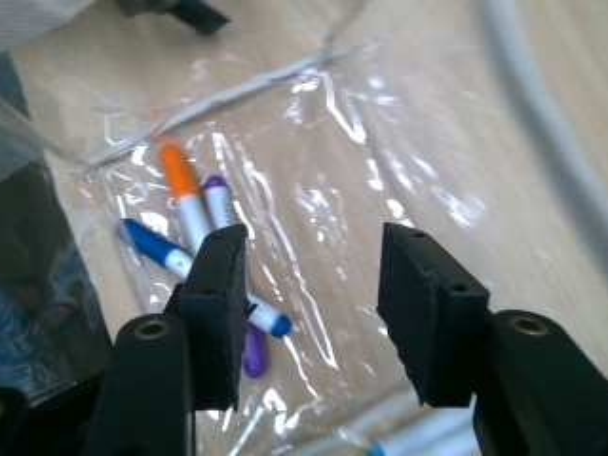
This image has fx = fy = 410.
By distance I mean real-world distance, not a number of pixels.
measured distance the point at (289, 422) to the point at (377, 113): 224mm
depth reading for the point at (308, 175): 296mm
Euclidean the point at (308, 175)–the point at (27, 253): 259mm
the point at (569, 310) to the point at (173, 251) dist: 271mm
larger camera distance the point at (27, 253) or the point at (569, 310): the point at (27, 253)
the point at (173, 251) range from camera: 260mm
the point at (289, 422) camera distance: 268mm
